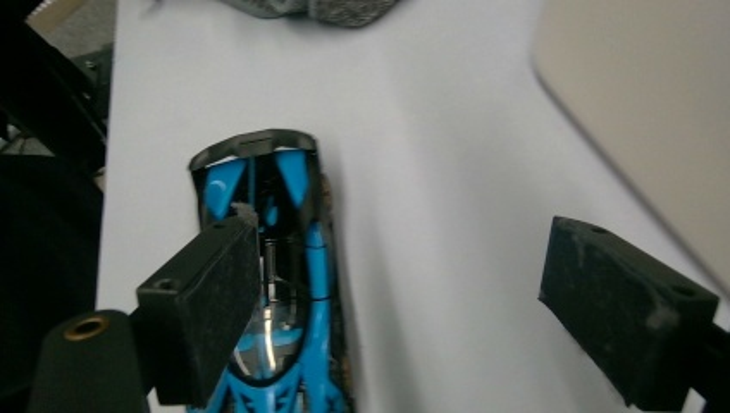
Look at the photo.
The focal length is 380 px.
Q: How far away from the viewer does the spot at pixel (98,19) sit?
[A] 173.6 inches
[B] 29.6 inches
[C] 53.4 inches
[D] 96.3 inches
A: C
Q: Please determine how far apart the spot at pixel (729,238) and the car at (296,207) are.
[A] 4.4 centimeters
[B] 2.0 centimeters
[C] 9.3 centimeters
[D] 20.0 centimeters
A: D
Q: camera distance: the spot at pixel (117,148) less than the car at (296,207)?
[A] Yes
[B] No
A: B
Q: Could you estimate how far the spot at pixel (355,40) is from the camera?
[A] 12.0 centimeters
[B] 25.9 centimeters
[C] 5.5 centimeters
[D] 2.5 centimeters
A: B
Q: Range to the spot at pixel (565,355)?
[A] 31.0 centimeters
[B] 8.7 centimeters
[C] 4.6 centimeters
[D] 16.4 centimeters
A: D
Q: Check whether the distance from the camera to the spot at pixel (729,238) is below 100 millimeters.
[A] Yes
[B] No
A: B
